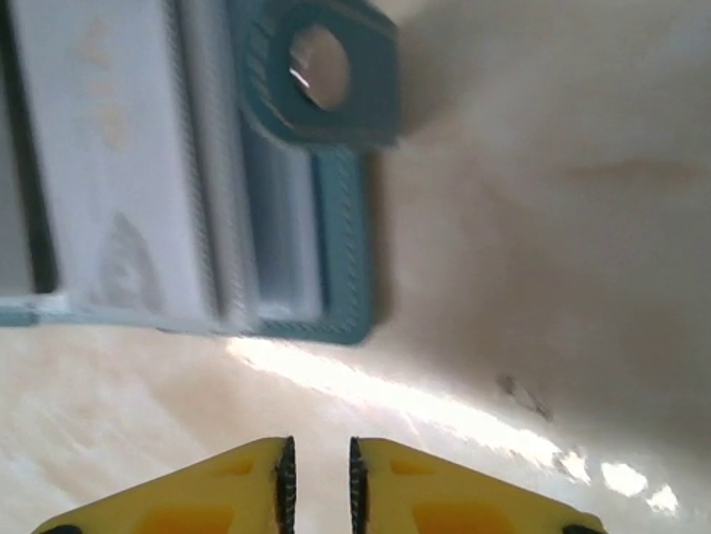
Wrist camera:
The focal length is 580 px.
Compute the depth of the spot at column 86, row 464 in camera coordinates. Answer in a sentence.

The camera sees the spot at column 86, row 464 at a depth of 16.9 centimetres.

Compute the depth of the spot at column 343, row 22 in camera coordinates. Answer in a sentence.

The camera sees the spot at column 343, row 22 at a depth of 8.0 centimetres.

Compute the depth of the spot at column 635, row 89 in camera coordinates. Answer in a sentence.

The camera sees the spot at column 635, row 89 at a depth of 10.0 centimetres.

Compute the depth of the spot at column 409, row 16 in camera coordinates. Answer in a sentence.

The camera sees the spot at column 409, row 16 at a depth of 11.1 centimetres.

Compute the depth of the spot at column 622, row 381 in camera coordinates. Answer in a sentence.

The camera sees the spot at column 622, row 381 at a depth of 11.0 centimetres.

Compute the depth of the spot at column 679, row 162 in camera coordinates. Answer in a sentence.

The camera sees the spot at column 679, row 162 at a depth of 10.0 centimetres.

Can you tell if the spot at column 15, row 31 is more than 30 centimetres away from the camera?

No.

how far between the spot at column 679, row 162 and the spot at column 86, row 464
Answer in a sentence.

The spot at column 86, row 464 lies at a distance from the spot at column 679, row 162 of about 17.1 centimetres.

